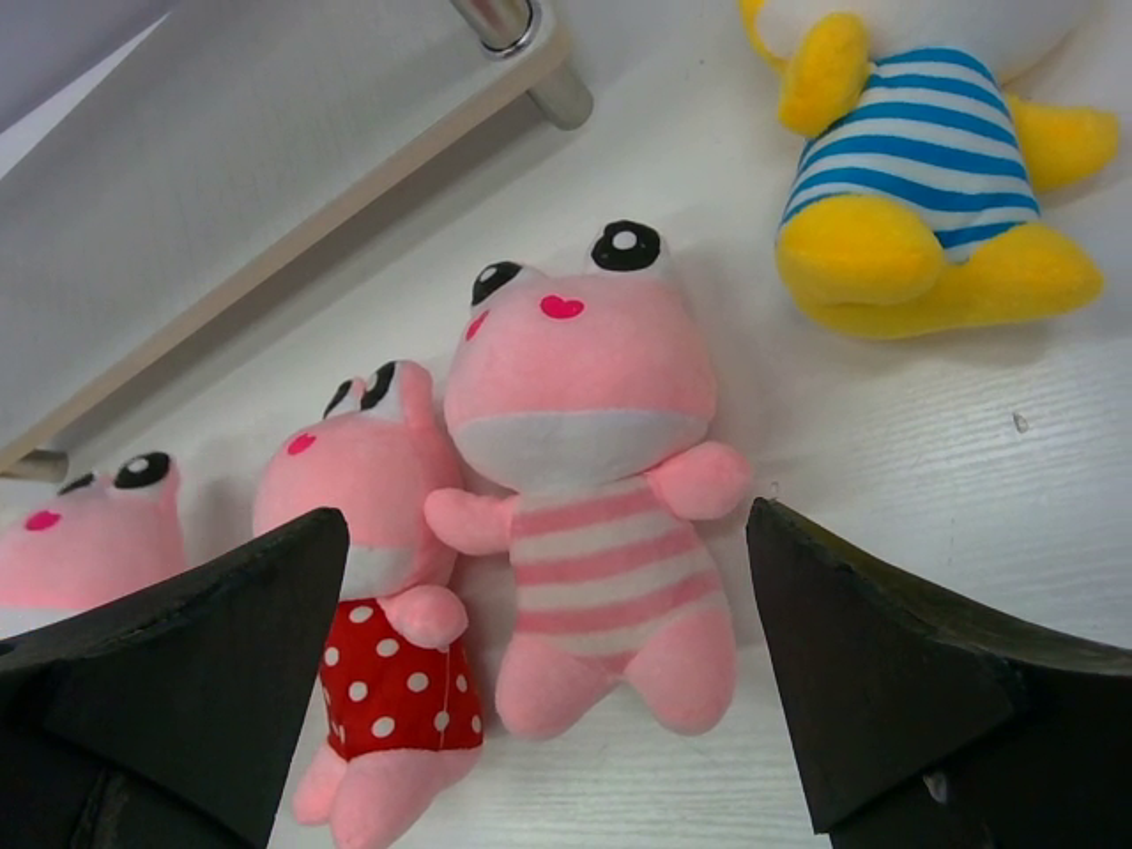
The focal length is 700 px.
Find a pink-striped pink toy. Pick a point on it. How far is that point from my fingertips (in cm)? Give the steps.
Where the fingertips would meet: pixel (545, 519), depth ≈ 14.9 cm
Pink-striped pink toy: pixel (579, 398), depth ≈ 24.0 cm
Ahead = object depth - fingertip depth = 24.0 - 14.9 = 9.1 cm
Right of the fingertips ≈ 0.9 cm
Down from the fingertips ≈ -3.0 cm
Distance = √(ahead² + right² + down²) = √(9.1² + 0.9² + (-3.0)²) = 9.6 cm
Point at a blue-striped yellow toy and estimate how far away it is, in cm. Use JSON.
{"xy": [913, 234], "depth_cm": 20.7}
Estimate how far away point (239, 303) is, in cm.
45.3
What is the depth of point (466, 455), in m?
0.28
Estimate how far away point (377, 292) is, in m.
0.40
